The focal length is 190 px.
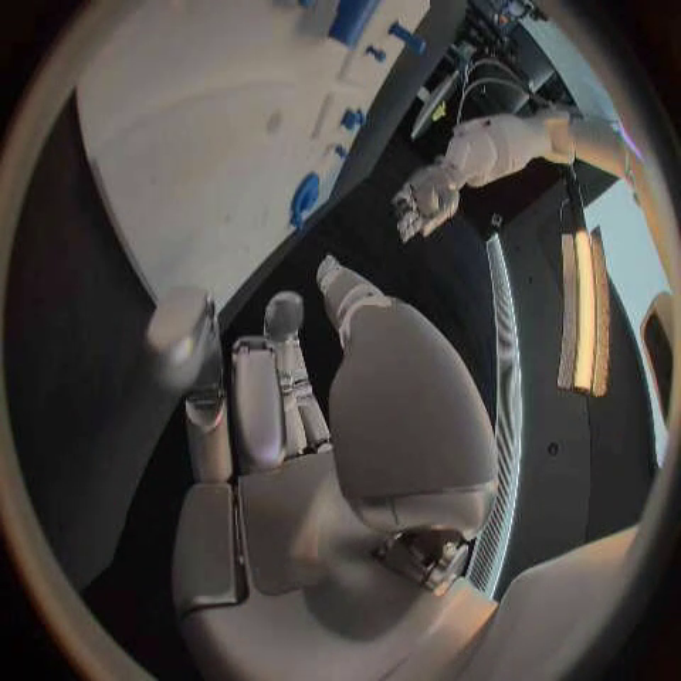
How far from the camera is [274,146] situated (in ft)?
0.464

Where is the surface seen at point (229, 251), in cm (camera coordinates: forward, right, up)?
(18.6, -11.8, 7.9)

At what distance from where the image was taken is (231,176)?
12.2cm

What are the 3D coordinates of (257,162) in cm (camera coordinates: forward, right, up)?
(13.7, -7.1, 13.0)

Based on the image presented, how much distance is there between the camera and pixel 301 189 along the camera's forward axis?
24.5cm

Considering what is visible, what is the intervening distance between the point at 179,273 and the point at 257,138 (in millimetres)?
112

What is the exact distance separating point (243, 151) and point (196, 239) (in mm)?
70

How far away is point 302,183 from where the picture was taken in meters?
0.244

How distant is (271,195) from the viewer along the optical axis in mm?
195

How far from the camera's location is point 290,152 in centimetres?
16.8

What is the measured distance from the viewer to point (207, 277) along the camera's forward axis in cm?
17.3

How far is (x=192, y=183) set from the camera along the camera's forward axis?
0.300ft

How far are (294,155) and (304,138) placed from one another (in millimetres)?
20

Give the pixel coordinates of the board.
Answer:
[185,129]

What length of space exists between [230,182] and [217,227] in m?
0.037
